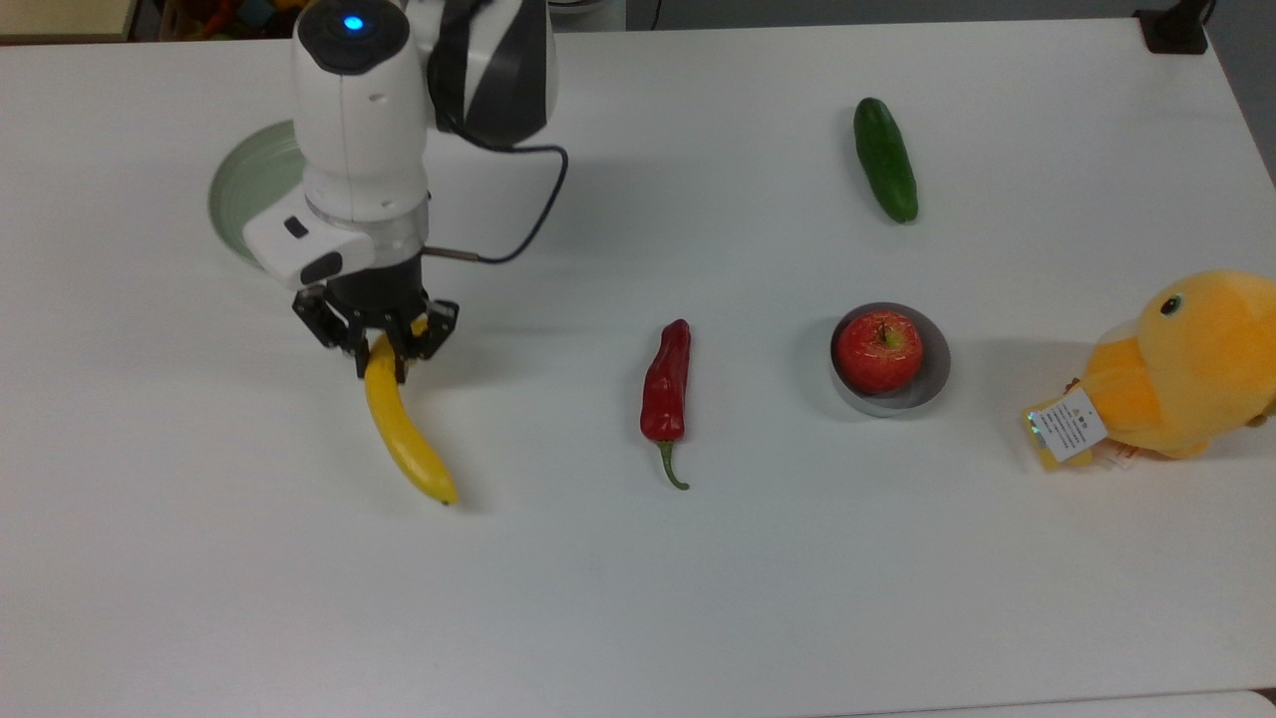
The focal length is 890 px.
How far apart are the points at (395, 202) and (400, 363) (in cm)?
21.3
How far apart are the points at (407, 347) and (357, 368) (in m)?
0.062
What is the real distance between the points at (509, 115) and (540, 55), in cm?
4.8
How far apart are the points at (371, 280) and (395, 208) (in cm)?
7.8
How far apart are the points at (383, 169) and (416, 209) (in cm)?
5.5
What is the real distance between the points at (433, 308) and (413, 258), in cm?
6.9
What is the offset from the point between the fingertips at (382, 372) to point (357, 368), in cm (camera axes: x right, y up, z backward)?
-1.7, 0.4, 2.0
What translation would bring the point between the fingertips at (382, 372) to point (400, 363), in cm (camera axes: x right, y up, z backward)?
2.4, 0.9, 2.8
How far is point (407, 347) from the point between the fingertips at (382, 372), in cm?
6.4
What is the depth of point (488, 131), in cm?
66.8
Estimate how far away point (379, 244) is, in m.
0.649
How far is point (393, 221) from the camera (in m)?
0.639
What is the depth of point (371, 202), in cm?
62.0
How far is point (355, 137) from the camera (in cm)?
57.3
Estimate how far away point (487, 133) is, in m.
0.675
